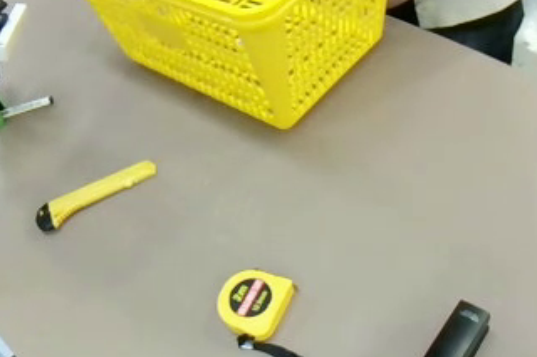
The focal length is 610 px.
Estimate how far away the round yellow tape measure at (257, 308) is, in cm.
54.2
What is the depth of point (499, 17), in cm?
81.4
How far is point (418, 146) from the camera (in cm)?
60.6
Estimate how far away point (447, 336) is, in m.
0.460
